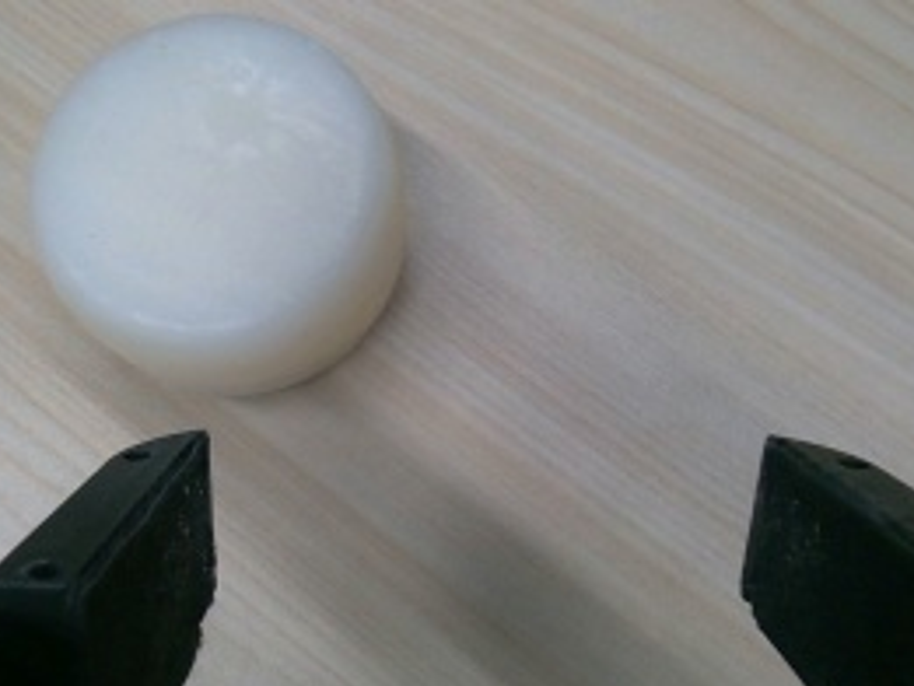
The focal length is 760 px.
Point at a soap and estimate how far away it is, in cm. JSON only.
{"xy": [215, 197], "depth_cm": 12.7}
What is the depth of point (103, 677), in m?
0.067
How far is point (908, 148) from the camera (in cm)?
16.1
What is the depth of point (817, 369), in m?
0.152
